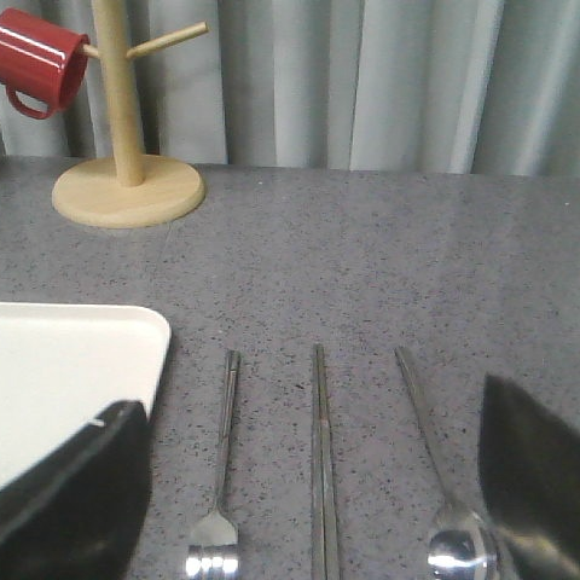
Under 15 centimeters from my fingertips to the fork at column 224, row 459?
No
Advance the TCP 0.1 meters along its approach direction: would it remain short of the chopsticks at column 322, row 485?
Yes
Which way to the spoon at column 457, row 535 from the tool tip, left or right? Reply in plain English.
To grasp the spoon at column 457, row 535, the jaws have to slide right.
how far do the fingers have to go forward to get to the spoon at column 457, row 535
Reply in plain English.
Along where the gripper points, the separation between its tips and the spoon at column 457, row 535 is 15.2 centimeters.
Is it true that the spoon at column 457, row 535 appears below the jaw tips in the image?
Yes.
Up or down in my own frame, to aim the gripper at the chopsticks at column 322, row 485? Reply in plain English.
In the gripper frame, the vertical direction toward the chopsticks at column 322, row 485 is down.
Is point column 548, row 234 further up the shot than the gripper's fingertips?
Yes.
